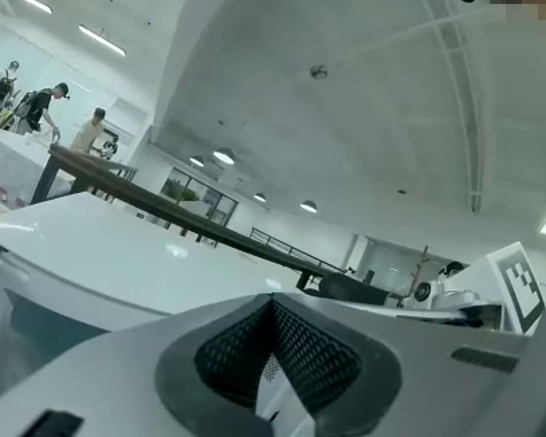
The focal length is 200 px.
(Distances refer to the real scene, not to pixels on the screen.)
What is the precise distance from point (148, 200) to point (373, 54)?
7.425ft

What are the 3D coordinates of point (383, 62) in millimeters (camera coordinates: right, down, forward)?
(1114, -1521, 1536)

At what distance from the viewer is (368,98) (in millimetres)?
2027

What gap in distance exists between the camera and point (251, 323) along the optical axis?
9.5 centimetres

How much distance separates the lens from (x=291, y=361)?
9.5cm

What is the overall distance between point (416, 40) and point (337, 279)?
6.771ft

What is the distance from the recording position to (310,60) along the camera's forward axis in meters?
1.850

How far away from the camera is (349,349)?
0.065 m

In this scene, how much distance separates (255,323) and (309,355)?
0.030 m

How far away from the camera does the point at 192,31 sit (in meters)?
1.110

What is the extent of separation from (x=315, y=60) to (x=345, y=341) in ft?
8.333

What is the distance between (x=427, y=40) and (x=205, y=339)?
231.4cm

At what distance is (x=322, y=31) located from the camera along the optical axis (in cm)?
147.1

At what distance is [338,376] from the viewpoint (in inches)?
2.73

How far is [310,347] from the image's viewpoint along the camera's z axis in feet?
0.275

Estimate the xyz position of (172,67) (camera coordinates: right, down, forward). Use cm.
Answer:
(-105.2, -156.6, 164.3)

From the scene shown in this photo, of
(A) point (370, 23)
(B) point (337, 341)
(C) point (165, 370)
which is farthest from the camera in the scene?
(A) point (370, 23)

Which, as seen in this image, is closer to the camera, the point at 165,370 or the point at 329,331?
the point at 165,370

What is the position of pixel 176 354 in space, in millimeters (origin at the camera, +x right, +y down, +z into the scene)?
(-32, 47, 58)

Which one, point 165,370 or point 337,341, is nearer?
point 165,370

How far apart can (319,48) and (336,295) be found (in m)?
2.255

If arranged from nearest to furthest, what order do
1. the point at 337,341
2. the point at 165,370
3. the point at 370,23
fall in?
the point at 165,370
the point at 337,341
the point at 370,23
